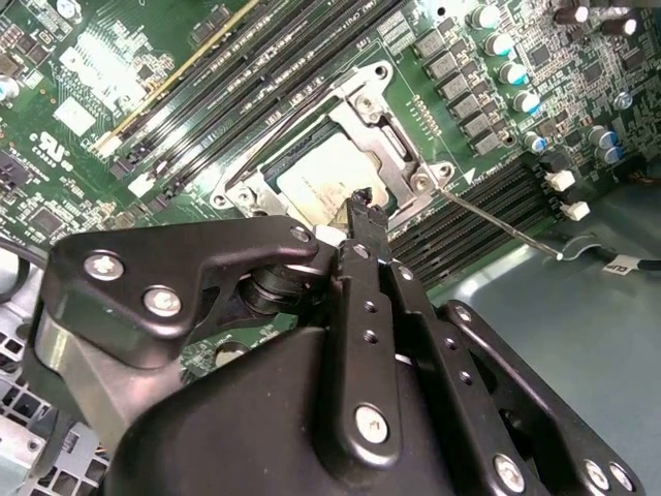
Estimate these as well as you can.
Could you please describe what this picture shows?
A black robotic gripper is reaching over a processor in its socket on a green circuit board, with rows of memory slots on either side.
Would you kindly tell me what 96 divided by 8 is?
96 divided by 8 is 12.
Determine whether point (160, 302) is positioned farther from the camera than the point @ (388, 144). (Y/N)
N
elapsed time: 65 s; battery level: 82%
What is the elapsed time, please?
65 seconds
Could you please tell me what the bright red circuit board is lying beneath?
The board is green; it's beneath a black gripper.
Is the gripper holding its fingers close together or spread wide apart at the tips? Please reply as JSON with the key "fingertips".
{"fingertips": "close together"}
